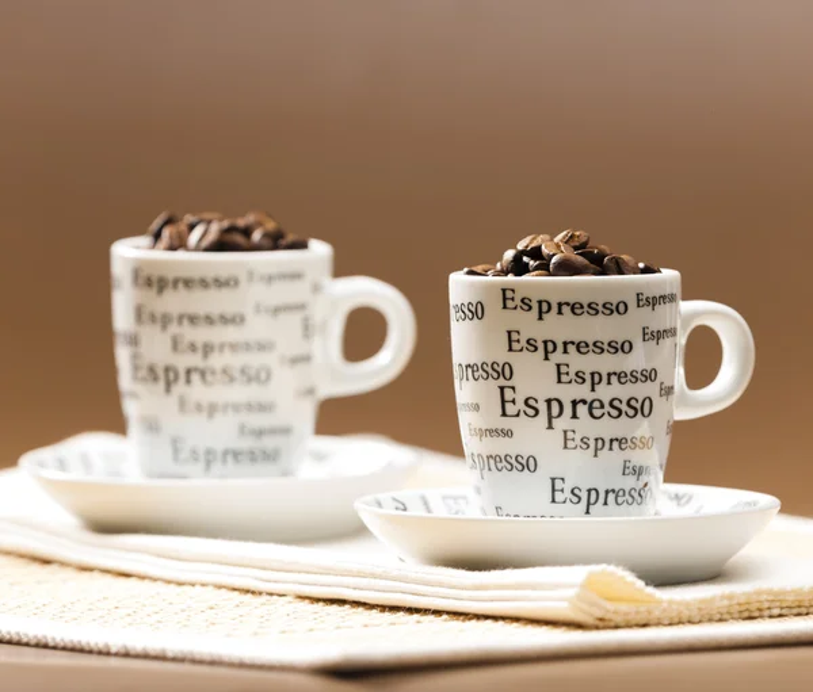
Operator: In three-dimensional space, how far apart are the white saucer near (575, 541) and the pile of coffee beans near (561, 259)?
Robot: 7.6 centimeters
Operator: whats closer to the camera the cup handle near (392, 343) or the pile of coffee beans near (561, 259)
Robot: the pile of coffee beans
Operator: If you measured from the camera, would the white ceramic cup near (239, 352) or the white saucer near (575, 541) be closer?
Robot: the white saucer
Operator: Checking: how far is the rim of cup near (568, 278) from my camera right now?
Robot: 73.0 centimeters
Operator: Can you tell how far point (542, 484) is from the camera?
Robot: 74.2 centimeters
Operator: Tell me if point (339, 585) is beyond 40 centimeters from the camera. Reply YES or NO.
Robot: YES
Operator: How far does point (418, 555) lie from the point of view of this shot?
Robot: 74.4 centimeters
Operator: Estimate the camera's range to point (805, 592).
Robot: 70.5 centimeters
